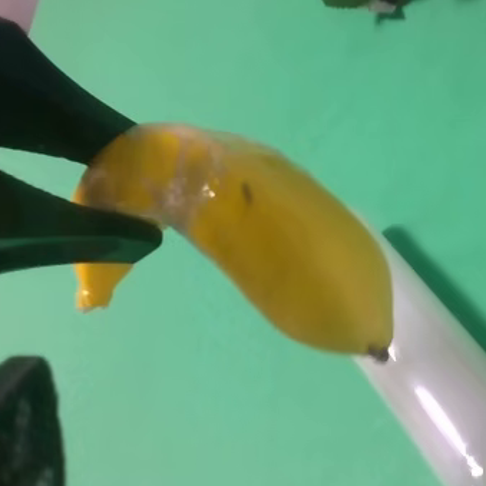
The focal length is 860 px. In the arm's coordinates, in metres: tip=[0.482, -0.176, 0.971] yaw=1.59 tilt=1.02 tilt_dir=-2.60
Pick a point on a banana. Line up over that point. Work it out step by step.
Banana: at (268, 241)
Where the gripper would land: right of the picture
Error right in the picture ≈ -0.070 m
Error up in the picture ≈ 0.048 m
Picture right, in the arm's axes = (cos(yaw), sin(yaw)) = (cos(1.59), sin(1.59)) = (-0.019, 1.000)
Picture up, in the arm's axes = (-sin(yaw), cos(yaw)) = (-1.000, -0.019)
Move = error right × picture right + error up × picture up = -0.070 × (-0.019, 1.000) + 0.048 × (-1.000, -0.019) = (-0.047, -0.071) m
New position = tip + move = (0.482, -0.176) + (-0.047, -0.071) = (0.435, -0.247) m
Length of the move = √((-0.047)² + (-0.071)²) = 0.085 m
Already lined up (within 0.02 m)? 0.085 ≥ 0.02, so no
